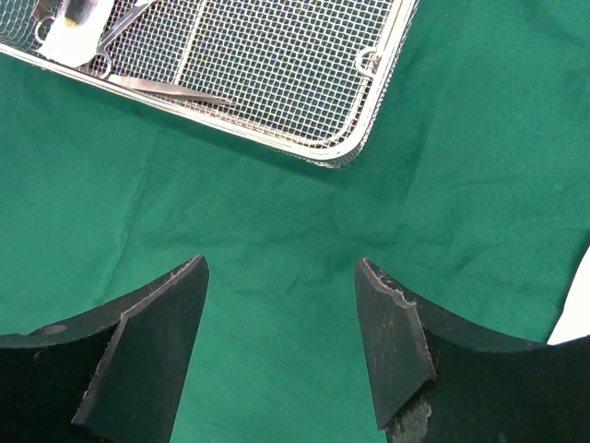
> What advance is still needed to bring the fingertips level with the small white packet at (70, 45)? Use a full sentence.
Looking down the gripper's axis, the fingertips are behind the small white packet at (70, 45) by 9.7 inches.
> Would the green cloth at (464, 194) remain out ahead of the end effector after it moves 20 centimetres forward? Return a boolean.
false
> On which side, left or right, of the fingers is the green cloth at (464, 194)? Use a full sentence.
The side of the gripper that the green cloth at (464, 194) is on is the right.
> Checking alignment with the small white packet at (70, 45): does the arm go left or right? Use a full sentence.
To line up with the small white packet at (70, 45), the gripper must shift left.
